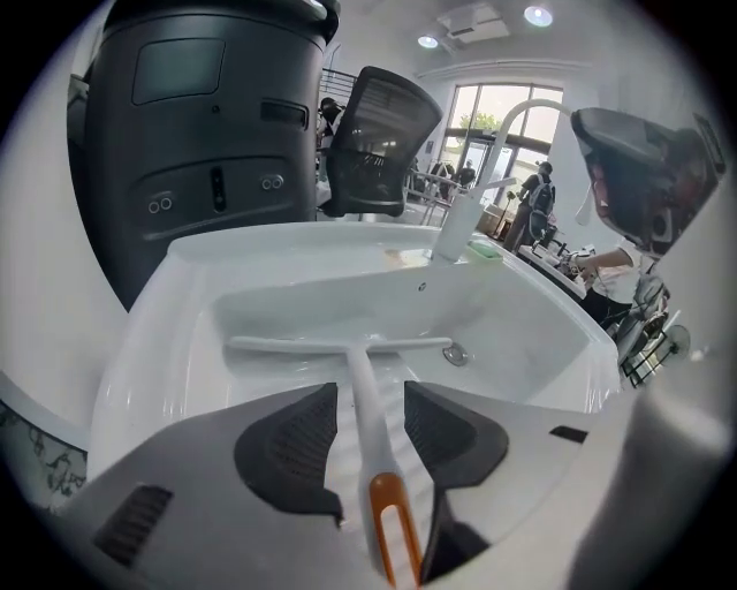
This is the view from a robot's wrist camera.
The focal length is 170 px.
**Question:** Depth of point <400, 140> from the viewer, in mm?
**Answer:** 618 mm from the camera.

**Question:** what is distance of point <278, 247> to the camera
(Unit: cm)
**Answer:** I'd estimate 19.8 cm.

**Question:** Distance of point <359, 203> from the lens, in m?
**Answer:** I'd estimate 0.726 m.

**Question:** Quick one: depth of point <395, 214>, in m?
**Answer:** Looks like 0.916 m.

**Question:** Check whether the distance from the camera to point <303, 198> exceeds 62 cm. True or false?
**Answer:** false

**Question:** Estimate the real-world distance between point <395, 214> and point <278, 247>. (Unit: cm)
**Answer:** About 86.0 cm apart.

